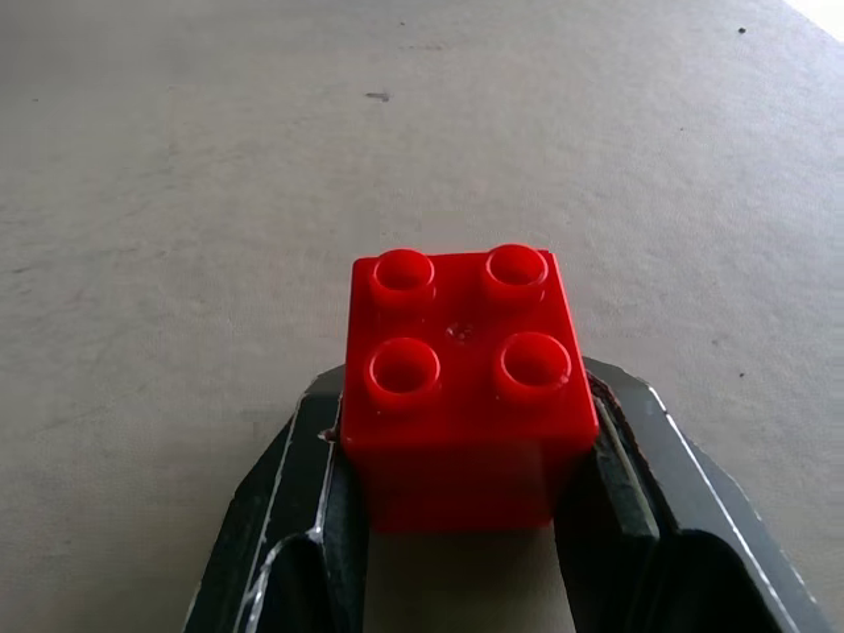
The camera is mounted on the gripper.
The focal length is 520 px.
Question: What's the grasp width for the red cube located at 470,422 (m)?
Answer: 0.031

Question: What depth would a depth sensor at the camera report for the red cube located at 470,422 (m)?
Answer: 0.063

